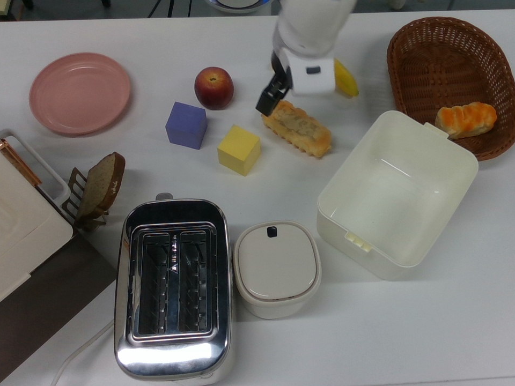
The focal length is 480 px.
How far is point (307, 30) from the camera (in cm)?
61.7
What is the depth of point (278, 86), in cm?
77.8
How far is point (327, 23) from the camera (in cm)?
60.0
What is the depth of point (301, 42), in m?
0.651
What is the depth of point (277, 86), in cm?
77.7
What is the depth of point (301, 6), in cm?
58.6
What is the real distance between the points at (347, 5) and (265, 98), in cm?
23.6
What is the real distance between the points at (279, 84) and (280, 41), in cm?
10.9
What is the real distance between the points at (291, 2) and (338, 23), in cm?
6.4
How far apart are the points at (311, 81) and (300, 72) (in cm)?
2.1
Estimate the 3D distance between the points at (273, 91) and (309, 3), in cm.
21.2
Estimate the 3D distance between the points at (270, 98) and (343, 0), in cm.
23.5
